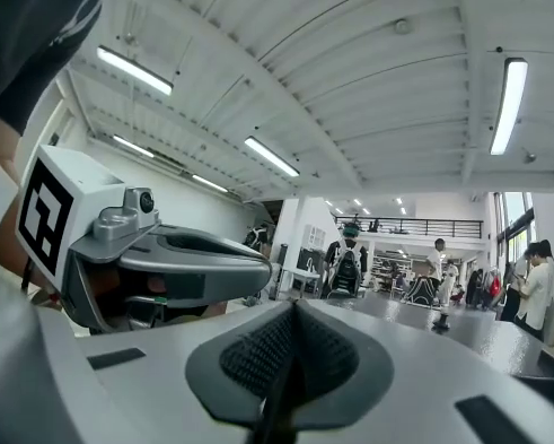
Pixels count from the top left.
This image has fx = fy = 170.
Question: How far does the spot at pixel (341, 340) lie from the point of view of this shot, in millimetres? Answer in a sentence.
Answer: From the lens, the spot at pixel (341, 340) is about 68 mm away.

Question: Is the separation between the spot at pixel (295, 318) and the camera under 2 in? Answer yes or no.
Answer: No

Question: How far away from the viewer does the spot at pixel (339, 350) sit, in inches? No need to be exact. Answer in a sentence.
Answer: Measured from the camera, the spot at pixel (339, 350) is 3 in away.

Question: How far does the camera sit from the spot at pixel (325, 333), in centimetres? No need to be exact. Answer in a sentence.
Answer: Looking through the camera, the spot at pixel (325, 333) is about 8 cm away.

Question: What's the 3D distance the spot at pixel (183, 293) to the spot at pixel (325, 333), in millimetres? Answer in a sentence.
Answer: The distance separating the spot at pixel (183, 293) and the spot at pixel (325, 333) is roughly 89 mm.

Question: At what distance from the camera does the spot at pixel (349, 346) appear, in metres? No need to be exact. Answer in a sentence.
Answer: Looking through the camera, the spot at pixel (349, 346) is about 0.06 m away.

